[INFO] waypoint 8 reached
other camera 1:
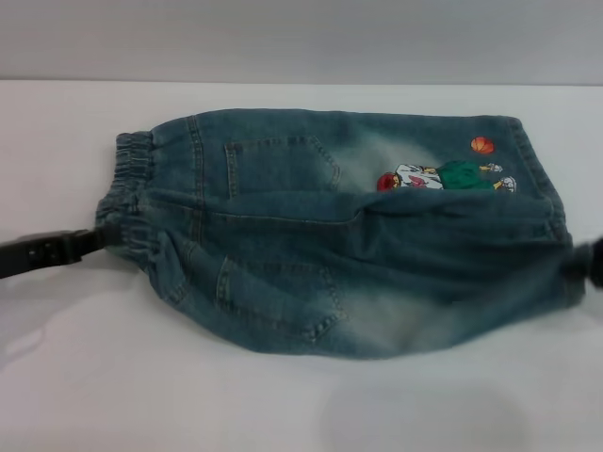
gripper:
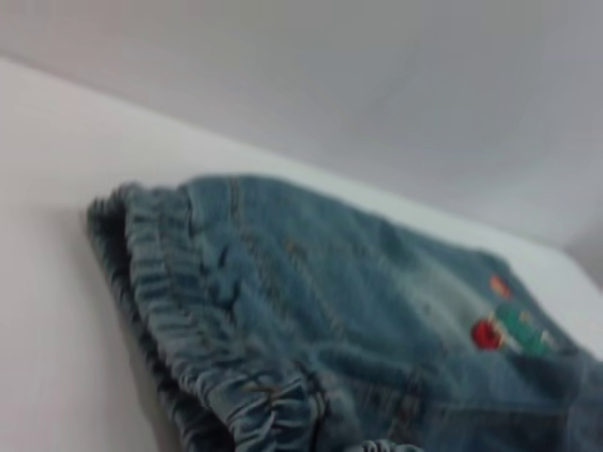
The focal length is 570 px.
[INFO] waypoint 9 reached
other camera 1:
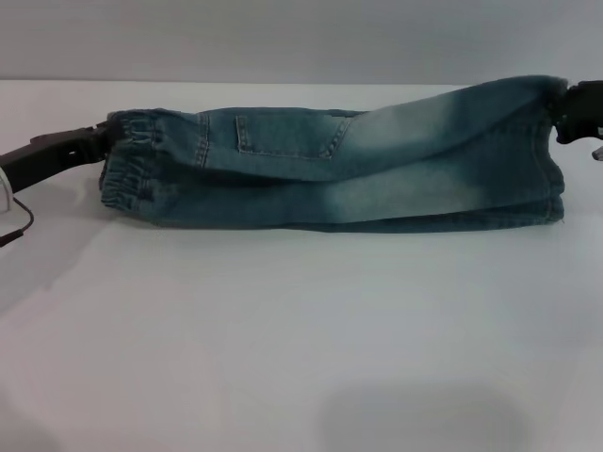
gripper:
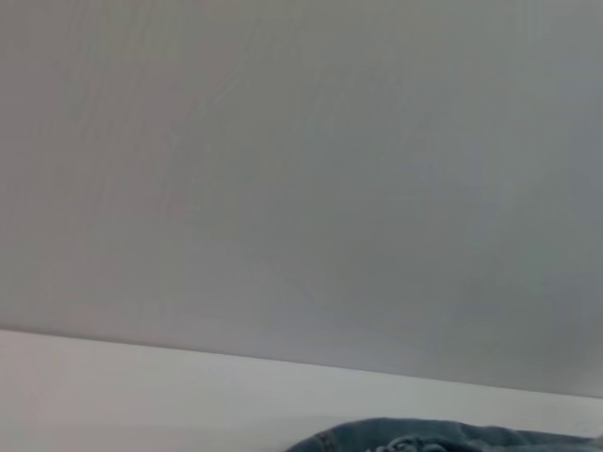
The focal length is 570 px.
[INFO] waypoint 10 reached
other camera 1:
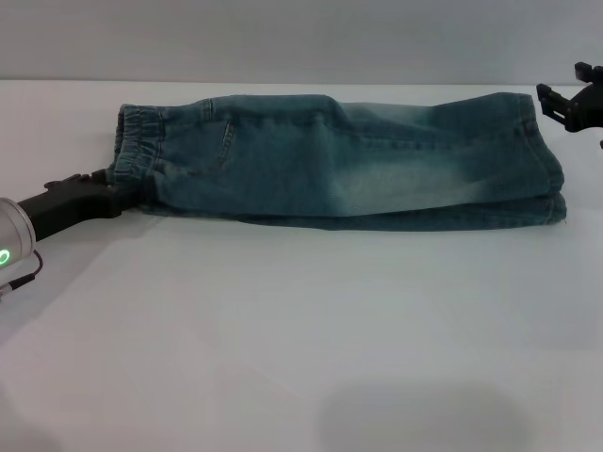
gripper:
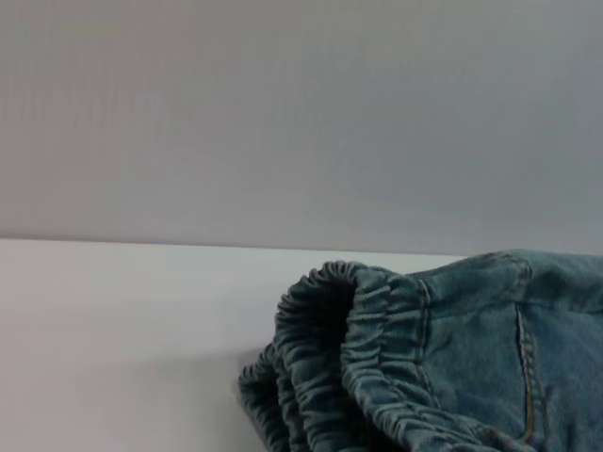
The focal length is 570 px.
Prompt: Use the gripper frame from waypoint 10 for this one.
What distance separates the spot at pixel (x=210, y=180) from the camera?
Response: Roughly 366 millimetres from the viewpoint.

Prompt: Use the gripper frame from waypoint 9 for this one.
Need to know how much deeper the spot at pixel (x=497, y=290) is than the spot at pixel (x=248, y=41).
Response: My estimate is 192 millimetres.

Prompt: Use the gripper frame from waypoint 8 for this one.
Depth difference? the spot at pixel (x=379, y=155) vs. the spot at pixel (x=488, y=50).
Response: The gap is 82 millimetres.

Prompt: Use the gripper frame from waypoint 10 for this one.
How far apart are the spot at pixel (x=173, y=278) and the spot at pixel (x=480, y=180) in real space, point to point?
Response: approx 239 millimetres

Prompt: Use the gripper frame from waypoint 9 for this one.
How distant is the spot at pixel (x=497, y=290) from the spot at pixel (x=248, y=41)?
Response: Approximately 304 millimetres.

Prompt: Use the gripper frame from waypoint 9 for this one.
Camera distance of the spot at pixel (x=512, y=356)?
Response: The camera is 544 millimetres from the spot at pixel (x=512, y=356).

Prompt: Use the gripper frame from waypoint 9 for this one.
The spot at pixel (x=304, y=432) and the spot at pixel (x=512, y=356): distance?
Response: Around 242 millimetres, point to point.

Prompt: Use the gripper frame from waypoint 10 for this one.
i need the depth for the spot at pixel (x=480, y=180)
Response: 438 millimetres.

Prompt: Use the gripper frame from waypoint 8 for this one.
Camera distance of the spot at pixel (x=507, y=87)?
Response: About 555 millimetres.

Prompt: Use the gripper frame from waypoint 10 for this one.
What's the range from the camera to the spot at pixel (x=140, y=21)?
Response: Around 287 millimetres.

